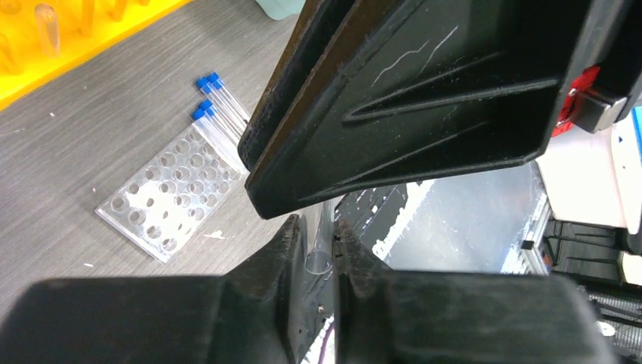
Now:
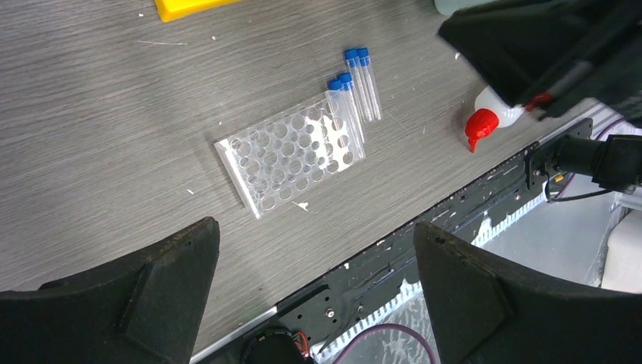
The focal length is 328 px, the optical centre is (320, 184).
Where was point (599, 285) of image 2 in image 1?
[547, 198]
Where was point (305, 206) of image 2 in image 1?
[219, 235]
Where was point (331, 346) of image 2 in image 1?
[307, 356]
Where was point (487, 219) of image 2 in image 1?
[410, 182]
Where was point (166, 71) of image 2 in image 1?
[13, 161]
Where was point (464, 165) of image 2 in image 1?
hidden
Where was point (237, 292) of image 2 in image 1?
hidden
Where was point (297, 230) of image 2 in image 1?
[220, 259]
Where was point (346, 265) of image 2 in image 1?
hidden
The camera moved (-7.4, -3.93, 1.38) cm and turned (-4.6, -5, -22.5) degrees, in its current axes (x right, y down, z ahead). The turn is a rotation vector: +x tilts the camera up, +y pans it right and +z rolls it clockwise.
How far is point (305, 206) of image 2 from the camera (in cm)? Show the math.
Same point in image 1: (219, 235)
Lens distortion: small
With the camera's turn undone = (219, 235) rotated by (4.6, 5, 22.5) degrees = (243, 172)
Disparity in x = 243 − 305 = -62 px
Pixels from centre = 243 − 320 = -77 px
Depth = (focal length × move right − pixels from centre × move ahead) / disparity = (328 × (-7.4) − (-77) × 1.38) / (-62) = (-2427.2 − (-106.26)) / (-62) = -2320.94 / (-62) = 37.4 cm
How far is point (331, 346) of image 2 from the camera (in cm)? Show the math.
Same point in image 1: (307, 356)
Lens distortion: small
With the camera's turn undone = (307, 356) rotated by (4.6, 5, 22.5) degrees = (278, 311)
Disparity in x = 278 − 331 = -53 px
Pixels from centre = 278 − 320 = -42 px
Depth = (focal length × move right − pixels from centre × move ahead) / disparity = (328 × (-7.4) − (-42) × 1.38) / (-53) = (-2427.2 − (-57.96)) / (-53) = -2369.24 / (-53) = 44.7 cm
